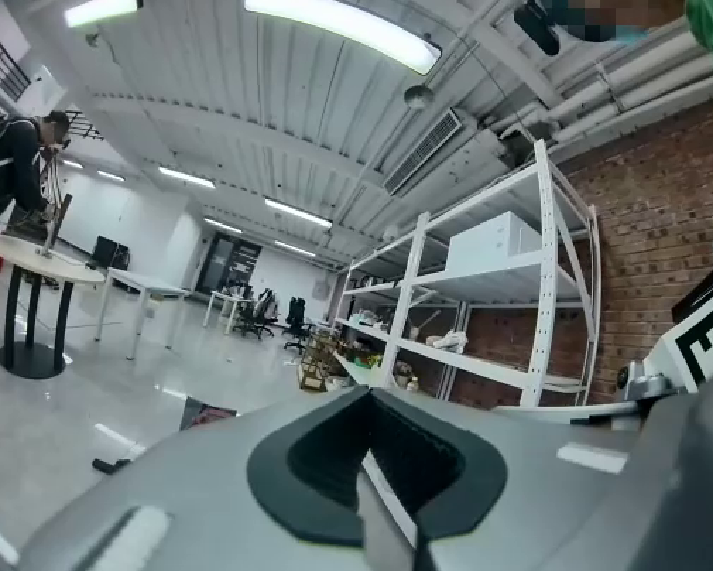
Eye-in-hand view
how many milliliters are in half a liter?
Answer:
500 milliliters
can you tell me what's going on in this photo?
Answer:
it's a wide-angle view of a bright workshop or office with white metal shelves by a brick wall, some tables and office chairs, a person standing at a round table on the left, and a dark gripper up close at the bottom.
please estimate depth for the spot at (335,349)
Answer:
About 2.76 m
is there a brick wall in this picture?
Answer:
yes, on the right side
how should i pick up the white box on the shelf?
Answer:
grip both sides firmly and keep it level
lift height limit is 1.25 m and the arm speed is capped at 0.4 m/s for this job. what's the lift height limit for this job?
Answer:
the lift height limit is 1.25 m.
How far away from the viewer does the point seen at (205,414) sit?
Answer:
About 0.75 m
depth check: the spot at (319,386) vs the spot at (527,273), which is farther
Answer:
The spot at (319,386)
